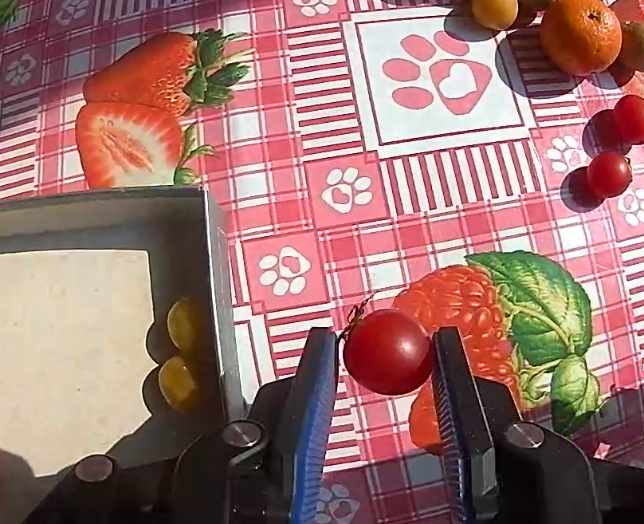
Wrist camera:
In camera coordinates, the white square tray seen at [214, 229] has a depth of 16.7 cm.
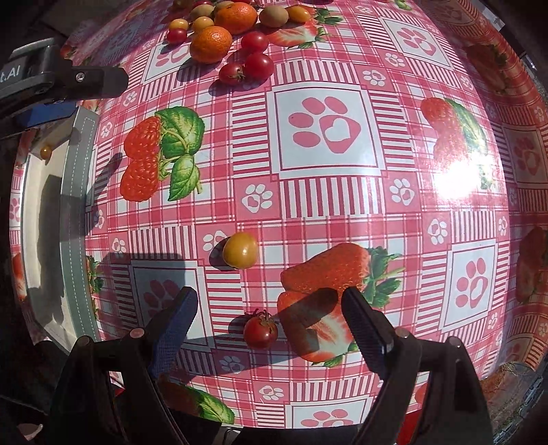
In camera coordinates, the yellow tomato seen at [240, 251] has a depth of 11.7 cm.
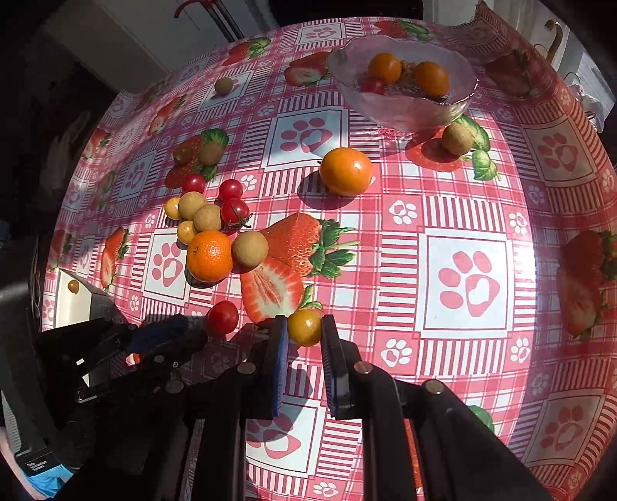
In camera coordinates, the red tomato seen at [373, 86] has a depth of 16.2 cm.
